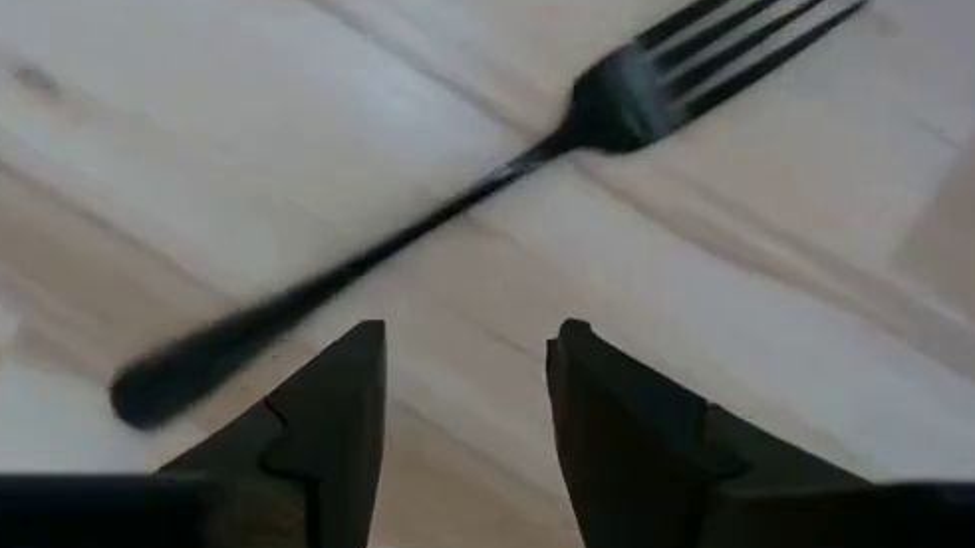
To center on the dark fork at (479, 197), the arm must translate right.
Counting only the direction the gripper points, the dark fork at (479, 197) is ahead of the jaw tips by 7.4 centimetres.
